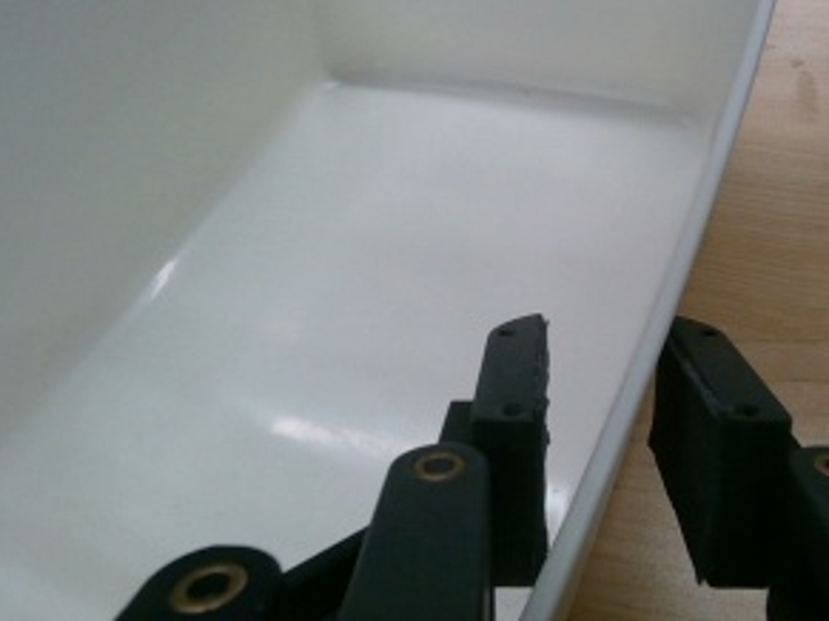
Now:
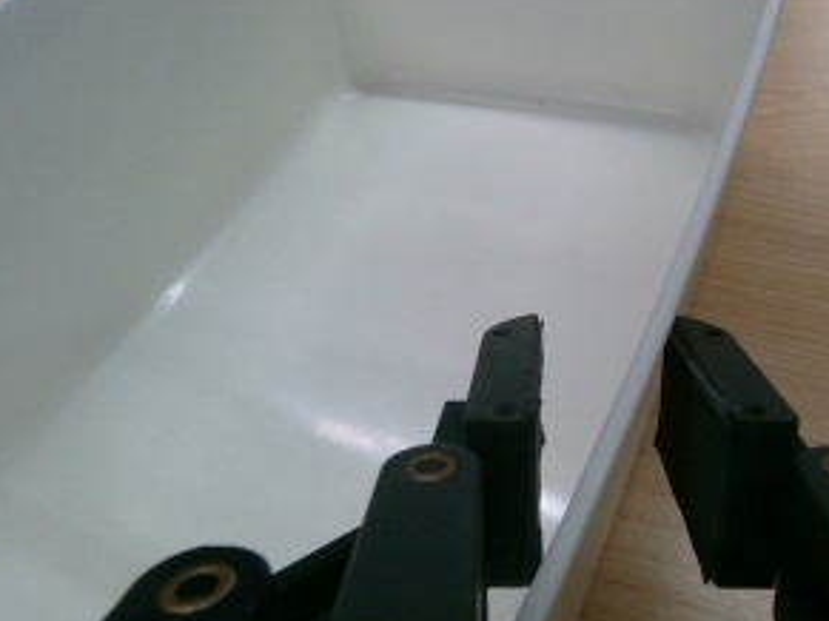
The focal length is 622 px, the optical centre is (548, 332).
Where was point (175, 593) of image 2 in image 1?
on the gripper
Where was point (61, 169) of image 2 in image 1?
out of view
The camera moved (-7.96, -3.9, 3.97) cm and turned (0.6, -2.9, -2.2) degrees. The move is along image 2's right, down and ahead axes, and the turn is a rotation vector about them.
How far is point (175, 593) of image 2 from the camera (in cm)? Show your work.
In image 1: it moves with the camera, so can't triangulate
Depth by eye: about 5.5 cm
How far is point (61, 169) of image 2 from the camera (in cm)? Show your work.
In image 1: out of view, so can't triangulate
Depth by eye: about 19.0 cm
